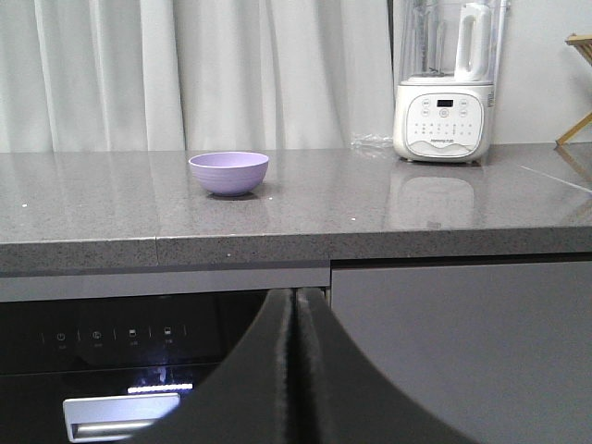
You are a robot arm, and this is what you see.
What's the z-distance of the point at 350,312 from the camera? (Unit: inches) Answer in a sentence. The distance between the lens and the point at 350,312 is 25.7 inches.
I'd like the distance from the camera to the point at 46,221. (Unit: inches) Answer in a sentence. Looking through the camera, the point at 46,221 is about 25.6 inches away.
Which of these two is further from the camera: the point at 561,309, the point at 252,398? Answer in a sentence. Between the point at 561,309 and the point at 252,398, the object deeper in the scene is the point at 561,309.
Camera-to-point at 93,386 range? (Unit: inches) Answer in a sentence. The point at 93,386 sits 25.9 inches from the camera.
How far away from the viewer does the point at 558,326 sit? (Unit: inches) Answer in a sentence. From where the picture was taken, the point at 558,326 is about 26.8 inches away.
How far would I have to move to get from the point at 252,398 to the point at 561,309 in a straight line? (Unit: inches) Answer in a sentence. Between the point at 252,398 and the point at 561,309, the distance is 28.6 inches.
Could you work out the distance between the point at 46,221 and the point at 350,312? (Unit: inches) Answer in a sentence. Going straight from the point at 46,221 to the point at 350,312 covers 17.5 inches.
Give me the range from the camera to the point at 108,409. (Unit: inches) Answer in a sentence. The depth of the point at 108,409 is 26.5 inches.
